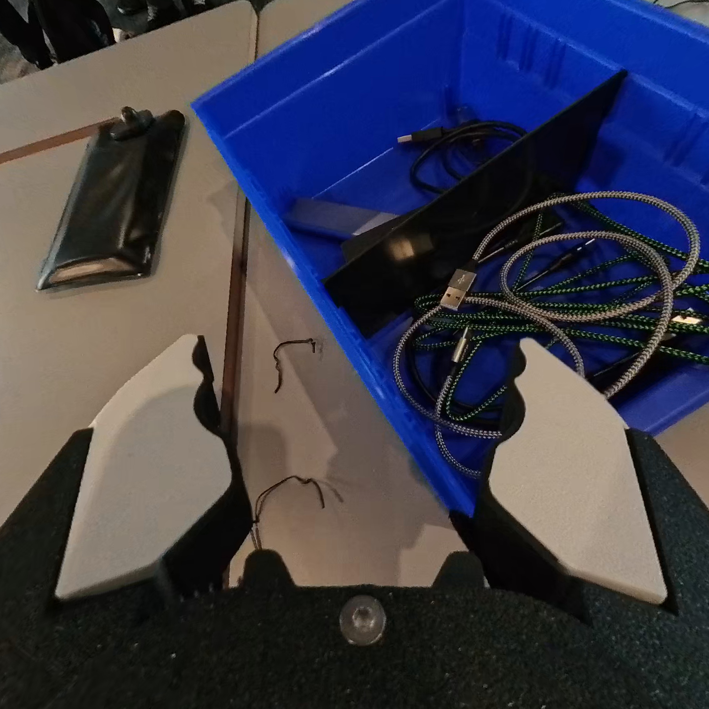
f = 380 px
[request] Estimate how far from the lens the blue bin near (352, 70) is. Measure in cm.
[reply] 26.5
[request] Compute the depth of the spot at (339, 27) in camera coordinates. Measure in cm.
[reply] 24.5
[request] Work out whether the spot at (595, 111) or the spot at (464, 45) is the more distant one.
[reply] spot at (464, 45)
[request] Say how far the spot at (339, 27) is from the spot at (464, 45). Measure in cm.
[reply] 10.4
